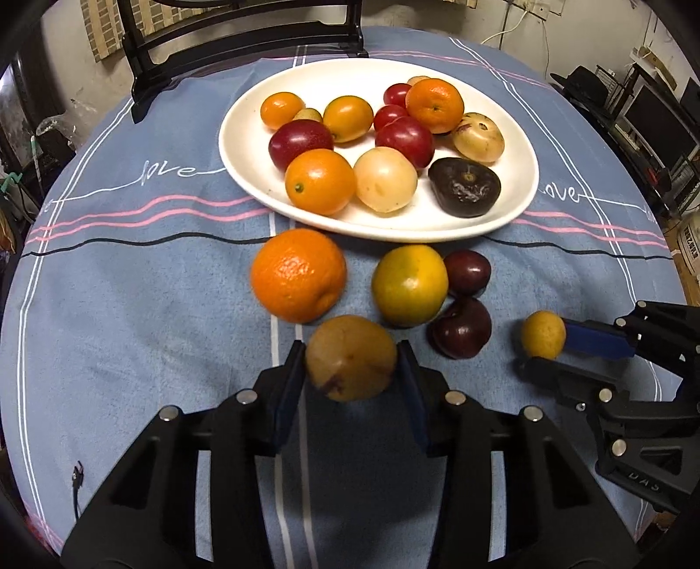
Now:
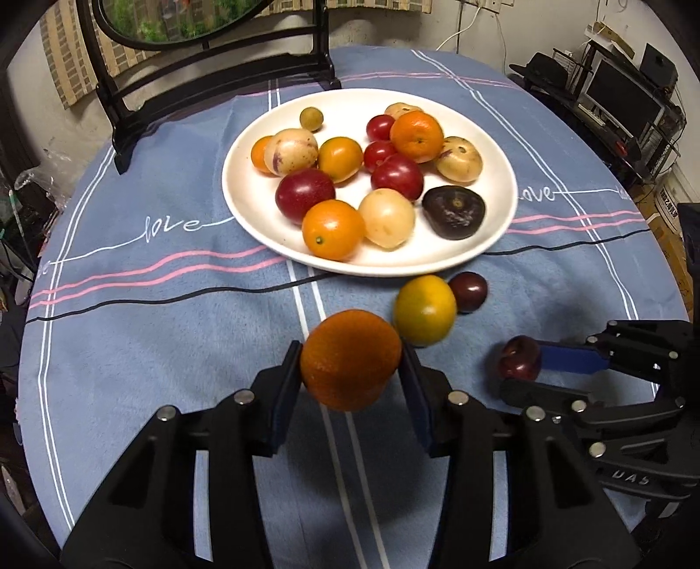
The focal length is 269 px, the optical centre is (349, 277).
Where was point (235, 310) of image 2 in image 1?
[206, 258]
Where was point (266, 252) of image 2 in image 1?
[251, 203]
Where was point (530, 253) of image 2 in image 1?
[545, 250]
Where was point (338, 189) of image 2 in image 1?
[339, 148]
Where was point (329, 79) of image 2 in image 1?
[357, 51]
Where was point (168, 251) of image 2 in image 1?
[157, 194]
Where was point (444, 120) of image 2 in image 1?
[468, 97]
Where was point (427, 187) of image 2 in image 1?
[437, 156]
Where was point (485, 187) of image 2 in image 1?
[504, 171]
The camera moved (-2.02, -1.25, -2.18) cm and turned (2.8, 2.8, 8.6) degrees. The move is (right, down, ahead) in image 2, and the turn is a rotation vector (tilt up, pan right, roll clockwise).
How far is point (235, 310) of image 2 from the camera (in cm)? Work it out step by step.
Same point in image 1: (206, 258)
Lens distortion: too large to triangulate
Estimated depth ≈ 16.6 cm
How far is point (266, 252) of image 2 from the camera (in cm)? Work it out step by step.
Same point in image 1: (251, 203)
Lens distortion: too large to triangulate
Estimated depth ≈ 18.9 cm
